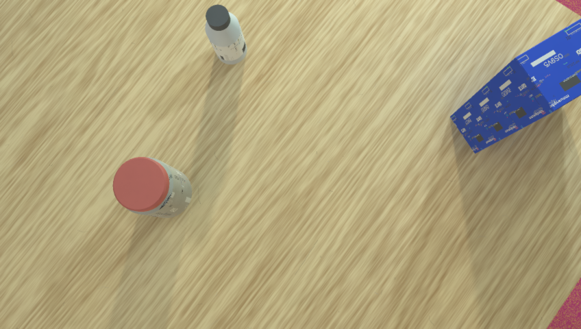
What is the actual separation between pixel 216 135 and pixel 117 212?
0.590 feet

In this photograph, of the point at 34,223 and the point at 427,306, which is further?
the point at 34,223

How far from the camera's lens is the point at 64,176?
69.1 cm

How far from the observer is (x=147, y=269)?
664mm

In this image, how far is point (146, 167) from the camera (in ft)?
1.859

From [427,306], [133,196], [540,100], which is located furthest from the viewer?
[427,306]

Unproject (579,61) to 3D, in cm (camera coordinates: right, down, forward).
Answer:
(28.1, -10.0, 45.6)

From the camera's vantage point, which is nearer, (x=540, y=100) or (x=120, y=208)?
(x=540, y=100)

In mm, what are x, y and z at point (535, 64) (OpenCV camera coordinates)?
(238, -97, 458)

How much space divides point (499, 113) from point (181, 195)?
0.406 m

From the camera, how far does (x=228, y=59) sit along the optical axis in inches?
27.13

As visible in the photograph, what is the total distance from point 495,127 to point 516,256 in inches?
7.65

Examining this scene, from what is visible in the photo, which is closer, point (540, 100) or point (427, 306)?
point (540, 100)

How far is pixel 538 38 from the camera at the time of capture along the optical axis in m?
0.692

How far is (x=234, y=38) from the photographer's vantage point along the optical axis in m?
0.634

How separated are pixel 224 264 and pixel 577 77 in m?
0.479

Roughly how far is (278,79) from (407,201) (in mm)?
259

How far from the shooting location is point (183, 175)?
658mm

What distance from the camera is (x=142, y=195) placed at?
0.562m

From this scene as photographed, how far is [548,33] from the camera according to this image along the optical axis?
27.26 inches

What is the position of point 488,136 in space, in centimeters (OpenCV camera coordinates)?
(25.3, -3.6, 60.0)

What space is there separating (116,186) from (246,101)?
229 mm

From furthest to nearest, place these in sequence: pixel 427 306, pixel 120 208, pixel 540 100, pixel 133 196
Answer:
pixel 120 208, pixel 427 306, pixel 133 196, pixel 540 100
